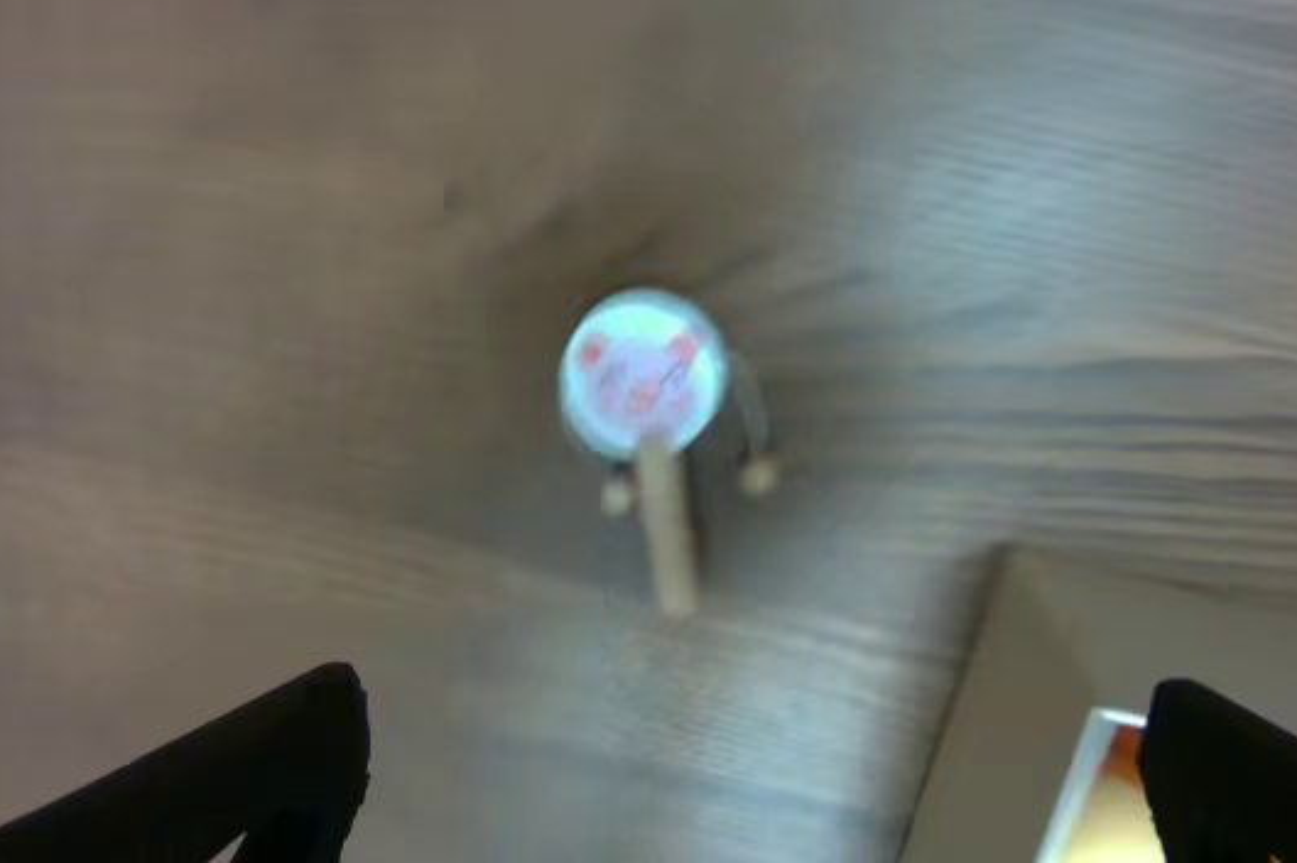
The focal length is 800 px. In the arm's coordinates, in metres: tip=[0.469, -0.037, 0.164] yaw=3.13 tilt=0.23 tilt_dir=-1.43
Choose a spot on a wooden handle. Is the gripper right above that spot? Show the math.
Wooden handle: pixel (663, 479)
Going straight down, the gripper lands at: (780, 412)
Offset right in the image ≈ -0.038 m
Offset up in the image ≈ -0.021 m
Image right, in the arm's axes = (cos(yaw), sin(yaw)) = (cos(3.13), sin(3.13)) = (-1.000, 0.012)
Image up, in the arm's axes = (-sin(yaw), cos(yaw)) = (-0.012, -1.000)
Move = offset right * image right + offset up * image up = -0.038 * (-1.000, 0.012) + (-0.021) * (-0.012, -1.000) = (0.038, 0.021) m
Goal = tip + move = (0.469, -0.037) + (0.038, 0.021) = (0.507, -0.016) m
Length of the move = sqrt(0.038^2 + 0.021^2) = 0.043 m
Lined up (within 0.02 m)? 0.043 >= 0.02, so no
